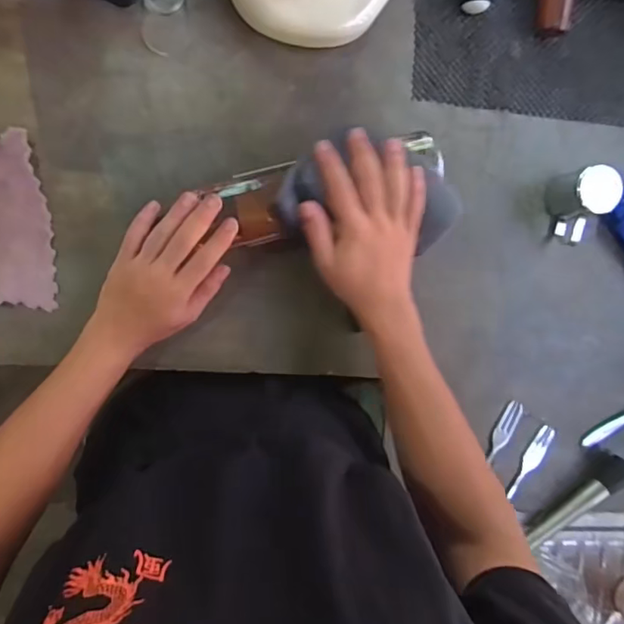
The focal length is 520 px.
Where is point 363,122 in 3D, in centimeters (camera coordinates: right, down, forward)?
(4.9, -19.2, 54.3)

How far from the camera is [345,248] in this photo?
467 mm

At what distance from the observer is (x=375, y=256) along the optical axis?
46.9cm

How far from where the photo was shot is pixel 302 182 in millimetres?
450

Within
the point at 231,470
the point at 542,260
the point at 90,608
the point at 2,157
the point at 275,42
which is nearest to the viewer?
the point at 90,608

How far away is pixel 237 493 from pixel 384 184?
28.9 cm

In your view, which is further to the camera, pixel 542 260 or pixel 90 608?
pixel 542 260

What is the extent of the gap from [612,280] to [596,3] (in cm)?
28.4

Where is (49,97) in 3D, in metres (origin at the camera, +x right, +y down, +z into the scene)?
(-0.247, -0.200, 0.470)

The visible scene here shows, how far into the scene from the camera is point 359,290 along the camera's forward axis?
472mm

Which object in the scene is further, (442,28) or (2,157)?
(442,28)

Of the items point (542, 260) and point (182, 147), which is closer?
point (182, 147)

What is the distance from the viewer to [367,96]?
0.543 meters

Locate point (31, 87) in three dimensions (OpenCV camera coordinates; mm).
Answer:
(-262, -209, 465)

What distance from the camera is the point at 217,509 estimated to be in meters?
0.294

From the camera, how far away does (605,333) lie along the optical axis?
0.610m

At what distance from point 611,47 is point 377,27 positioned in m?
0.250

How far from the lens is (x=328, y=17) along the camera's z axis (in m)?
0.498

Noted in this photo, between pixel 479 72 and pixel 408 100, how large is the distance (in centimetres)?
8.1

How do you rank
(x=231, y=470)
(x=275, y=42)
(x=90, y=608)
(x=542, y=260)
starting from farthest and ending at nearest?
1. (x=542, y=260)
2. (x=275, y=42)
3. (x=231, y=470)
4. (x=90, y=608)

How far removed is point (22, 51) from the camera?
18.27 inches

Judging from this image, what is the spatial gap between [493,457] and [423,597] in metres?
0.363

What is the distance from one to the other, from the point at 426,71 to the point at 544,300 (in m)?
0.274
